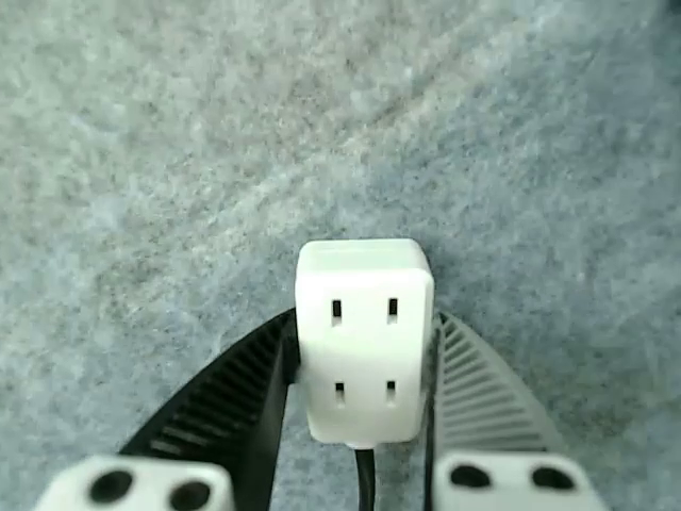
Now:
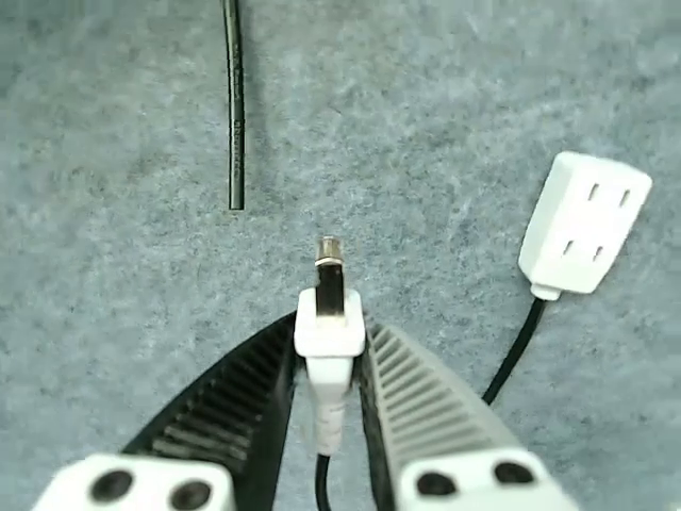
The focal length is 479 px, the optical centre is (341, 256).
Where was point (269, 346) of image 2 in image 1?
on the gripper
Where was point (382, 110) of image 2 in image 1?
[48, 256]
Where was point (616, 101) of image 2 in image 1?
[359, 151]
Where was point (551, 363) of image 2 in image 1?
hidden
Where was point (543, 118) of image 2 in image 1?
[266, 205]
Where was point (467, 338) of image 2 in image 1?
[317, 479]
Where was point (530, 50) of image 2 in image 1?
[193, 122]
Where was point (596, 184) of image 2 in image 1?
[339, 303]
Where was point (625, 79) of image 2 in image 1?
[354, 117]
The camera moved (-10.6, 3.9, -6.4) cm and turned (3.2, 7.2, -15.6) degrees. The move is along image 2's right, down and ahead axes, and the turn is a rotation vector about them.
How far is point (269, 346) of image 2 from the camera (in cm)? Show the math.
Match in image 1: it moves with the camera, so can't triangulate
Estimated depth ~ 11.4 cm
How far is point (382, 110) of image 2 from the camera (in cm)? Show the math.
Match in image 1: (48, 256)
Lens distortion: small
With the camera's turn undone = (48, 256) rotated by (-3.2, -7.2, 15.6) degrees = (-32, 189)
Disparity in x = -32 - 382 = -414 px
Pixels from centre = -32 - 341 = -373 px
Depth = (focal length * move right - pixels from centre * move ahead) / disparity = (479 * (-10.6) - (-373) * (-6.4)) / (-414) = (-5077.4 - 2387.2) / (-414) = -7464.6 / (-414) = 18.0 cm
